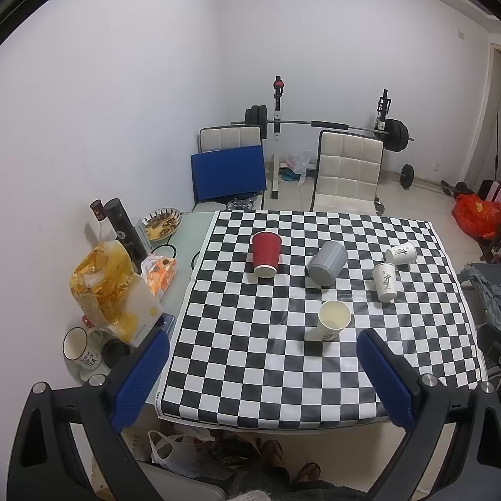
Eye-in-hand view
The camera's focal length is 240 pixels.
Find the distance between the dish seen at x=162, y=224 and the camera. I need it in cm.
It's roughly 83.6 cm from the lens.
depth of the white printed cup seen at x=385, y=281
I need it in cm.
The depth is 57.7 cm.
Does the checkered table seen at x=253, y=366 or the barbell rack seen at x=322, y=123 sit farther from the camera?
It's the barbell rack.
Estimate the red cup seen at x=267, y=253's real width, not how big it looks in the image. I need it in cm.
It measures about 7.6 cm.
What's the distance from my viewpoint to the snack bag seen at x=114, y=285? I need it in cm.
About 41.3 cm from the camera.
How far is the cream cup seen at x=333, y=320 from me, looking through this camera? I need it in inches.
That's 19.3 in.
